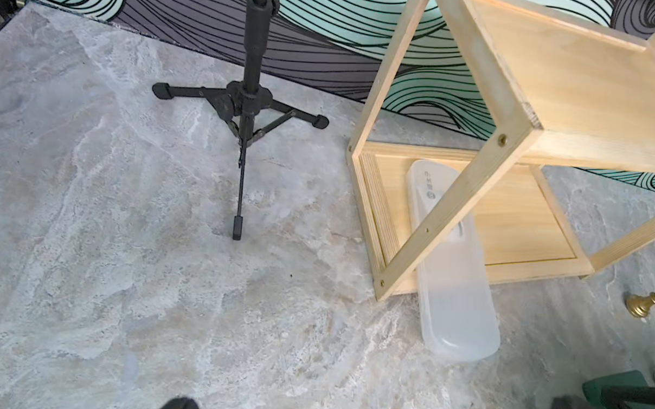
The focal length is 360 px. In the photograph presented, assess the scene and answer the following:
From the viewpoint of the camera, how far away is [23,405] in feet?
0.87

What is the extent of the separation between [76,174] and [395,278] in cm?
29.6

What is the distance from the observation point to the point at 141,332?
302 millimetres

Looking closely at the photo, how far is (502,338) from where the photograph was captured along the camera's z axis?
14.58 inches

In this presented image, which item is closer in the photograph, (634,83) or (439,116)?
(634,83)

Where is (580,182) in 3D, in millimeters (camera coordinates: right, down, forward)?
(424, -34, 557)

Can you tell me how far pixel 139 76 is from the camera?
43.5 centimetres

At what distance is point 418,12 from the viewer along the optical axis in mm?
292

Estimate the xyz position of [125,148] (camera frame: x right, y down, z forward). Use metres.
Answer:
(-0.191, -0.051, 0.384)

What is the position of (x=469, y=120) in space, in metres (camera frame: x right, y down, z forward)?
(0.228, -0.125, 0.556)

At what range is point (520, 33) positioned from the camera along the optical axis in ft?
0.92

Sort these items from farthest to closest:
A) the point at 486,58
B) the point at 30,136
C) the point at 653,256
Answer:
the point at 653,256, the point at 30,136, the point at 486,58

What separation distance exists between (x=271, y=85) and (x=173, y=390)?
1.113 feet

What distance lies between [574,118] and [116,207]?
1.236ft

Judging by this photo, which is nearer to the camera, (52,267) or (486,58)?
(486,58)

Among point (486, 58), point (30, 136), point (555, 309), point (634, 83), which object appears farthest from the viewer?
point (555, 309)

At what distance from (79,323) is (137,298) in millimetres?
38

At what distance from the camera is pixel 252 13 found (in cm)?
29.2

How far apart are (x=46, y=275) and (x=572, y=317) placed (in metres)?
0.53

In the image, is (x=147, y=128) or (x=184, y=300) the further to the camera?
(x=147, y=128)

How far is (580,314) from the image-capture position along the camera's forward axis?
0.41 metres

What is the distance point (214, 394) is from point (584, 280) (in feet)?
1.50

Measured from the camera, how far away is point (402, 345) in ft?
1.12
